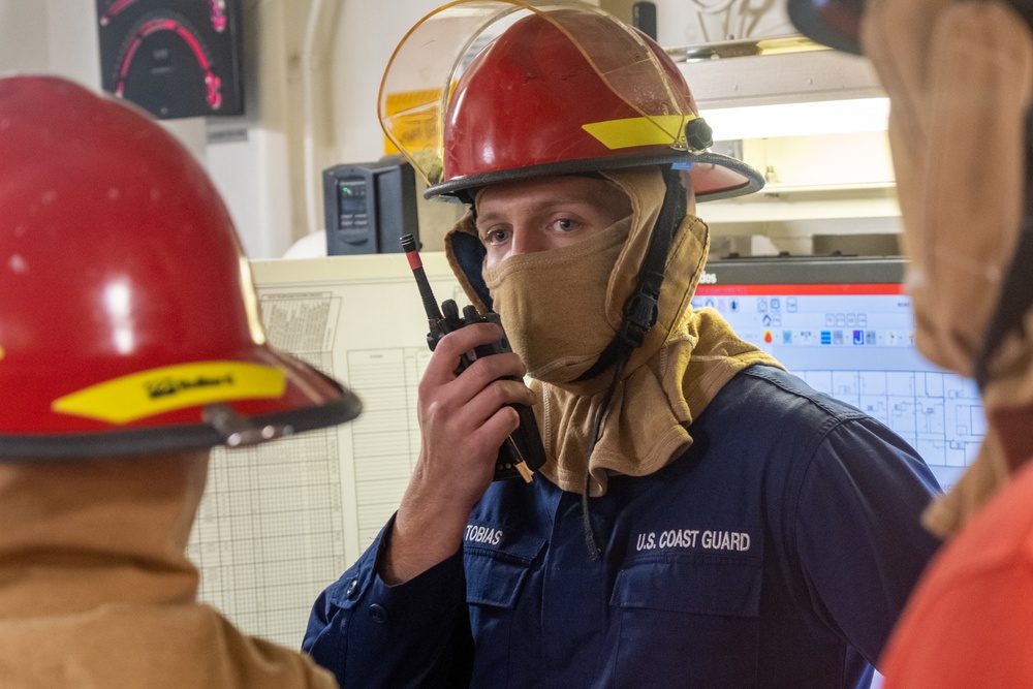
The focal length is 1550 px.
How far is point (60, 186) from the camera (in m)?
0.926
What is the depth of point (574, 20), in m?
1.407
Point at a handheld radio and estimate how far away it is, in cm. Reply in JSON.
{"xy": [447, 321], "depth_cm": 140.9}
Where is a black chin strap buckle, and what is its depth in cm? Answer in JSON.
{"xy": [638, 317], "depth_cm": 132.3}
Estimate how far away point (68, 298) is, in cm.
91.9
